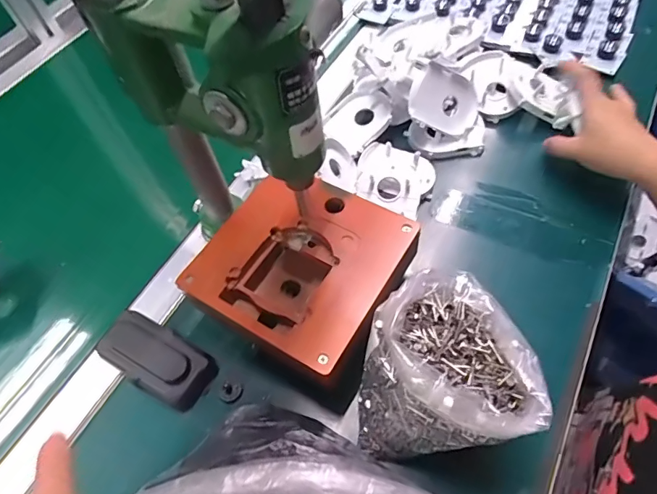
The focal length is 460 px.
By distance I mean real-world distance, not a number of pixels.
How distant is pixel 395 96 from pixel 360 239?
0.203 metres

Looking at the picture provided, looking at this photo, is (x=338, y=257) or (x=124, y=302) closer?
(x=338, y=257)

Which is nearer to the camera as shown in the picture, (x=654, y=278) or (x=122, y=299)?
(x=654, y=278)

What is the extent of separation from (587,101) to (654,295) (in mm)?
269

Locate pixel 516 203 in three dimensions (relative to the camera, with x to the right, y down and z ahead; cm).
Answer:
(19.6, -4.5, 46.9)

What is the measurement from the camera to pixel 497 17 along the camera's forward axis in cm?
59.6

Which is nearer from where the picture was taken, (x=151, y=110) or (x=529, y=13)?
(x=151, y=110)

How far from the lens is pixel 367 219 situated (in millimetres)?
394

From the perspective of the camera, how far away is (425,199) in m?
0.481

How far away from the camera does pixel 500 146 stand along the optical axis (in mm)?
514

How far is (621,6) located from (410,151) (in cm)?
35.9

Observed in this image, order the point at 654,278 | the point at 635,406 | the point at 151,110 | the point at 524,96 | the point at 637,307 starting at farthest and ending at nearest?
the point at 654,278 > the point at 637,307 > the point at 524,96 > the point at 151,110 > the point at 635,406

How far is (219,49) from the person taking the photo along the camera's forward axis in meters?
0.217

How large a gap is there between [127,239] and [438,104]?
867 mm

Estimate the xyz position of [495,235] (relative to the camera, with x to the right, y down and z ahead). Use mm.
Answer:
(168, -12, 455)

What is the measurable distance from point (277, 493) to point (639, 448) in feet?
0.703

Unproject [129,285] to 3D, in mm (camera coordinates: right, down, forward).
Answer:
(-496, 96, 1149)

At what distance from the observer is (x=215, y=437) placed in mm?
350

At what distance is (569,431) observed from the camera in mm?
361

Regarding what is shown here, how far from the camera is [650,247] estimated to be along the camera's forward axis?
0.781 meters

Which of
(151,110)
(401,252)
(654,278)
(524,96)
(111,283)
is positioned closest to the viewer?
(151,110)

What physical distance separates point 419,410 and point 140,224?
0.955 metres

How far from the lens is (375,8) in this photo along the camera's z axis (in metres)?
0.643
